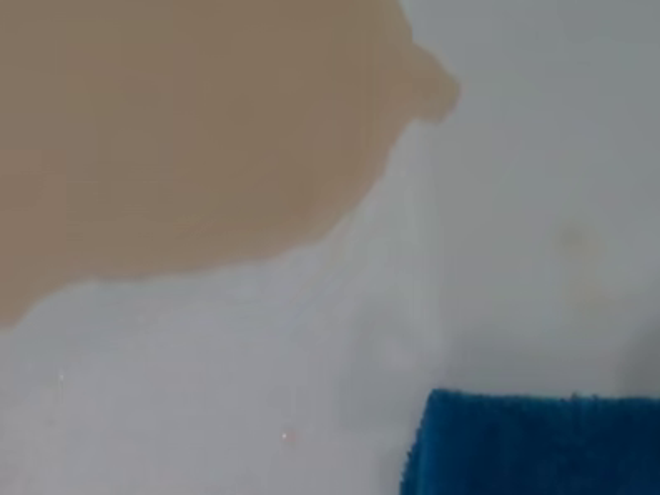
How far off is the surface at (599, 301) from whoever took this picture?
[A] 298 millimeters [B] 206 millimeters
[B]

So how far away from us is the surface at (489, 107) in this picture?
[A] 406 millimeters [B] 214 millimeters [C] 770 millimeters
[B]

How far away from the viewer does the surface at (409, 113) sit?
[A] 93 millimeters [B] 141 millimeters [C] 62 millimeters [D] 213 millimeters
[D]

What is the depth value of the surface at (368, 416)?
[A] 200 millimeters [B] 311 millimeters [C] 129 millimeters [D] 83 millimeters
[A]

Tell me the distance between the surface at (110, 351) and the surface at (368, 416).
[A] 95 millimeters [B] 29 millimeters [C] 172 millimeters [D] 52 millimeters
[D]

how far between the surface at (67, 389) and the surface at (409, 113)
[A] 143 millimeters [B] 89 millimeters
[B]

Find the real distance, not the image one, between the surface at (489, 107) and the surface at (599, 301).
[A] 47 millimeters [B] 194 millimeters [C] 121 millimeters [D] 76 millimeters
[A]

